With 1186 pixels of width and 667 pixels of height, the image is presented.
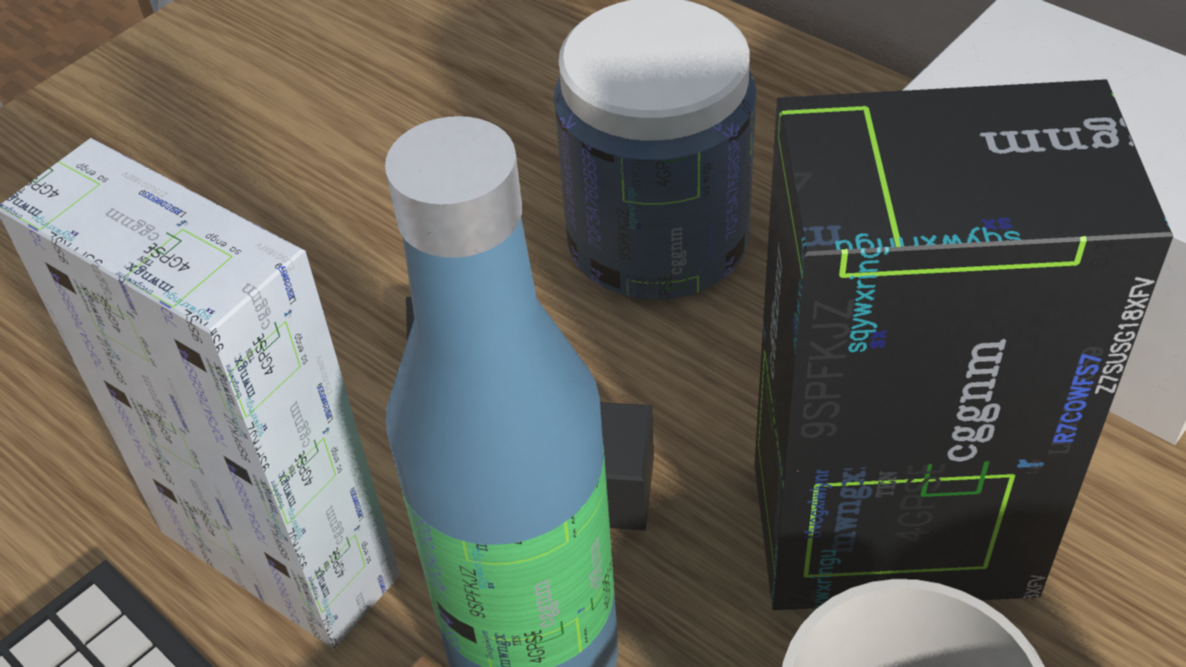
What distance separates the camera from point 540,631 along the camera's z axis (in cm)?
42.7

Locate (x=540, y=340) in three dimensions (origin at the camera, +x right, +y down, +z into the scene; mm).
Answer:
(-13, 2, 361)

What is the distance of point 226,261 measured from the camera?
1.267 ft

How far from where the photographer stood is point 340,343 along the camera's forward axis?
59.5 cm

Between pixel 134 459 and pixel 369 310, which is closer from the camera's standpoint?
pixel 134 459

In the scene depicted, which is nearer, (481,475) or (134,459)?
(481,475)

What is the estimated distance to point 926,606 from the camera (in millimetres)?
416

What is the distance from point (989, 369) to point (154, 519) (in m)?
0.321

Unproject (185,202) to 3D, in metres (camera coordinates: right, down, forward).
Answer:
(-0.117, -0.038, 0.403)

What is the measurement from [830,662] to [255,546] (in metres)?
0.194

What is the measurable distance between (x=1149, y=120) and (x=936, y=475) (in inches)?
6.86

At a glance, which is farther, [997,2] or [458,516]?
[997,2]

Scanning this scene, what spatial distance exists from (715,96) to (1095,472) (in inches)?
7.99

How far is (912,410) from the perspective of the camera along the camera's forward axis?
414mm

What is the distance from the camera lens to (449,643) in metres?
0.455

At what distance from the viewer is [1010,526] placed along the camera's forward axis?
0.462 meters

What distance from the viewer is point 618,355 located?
0.582m
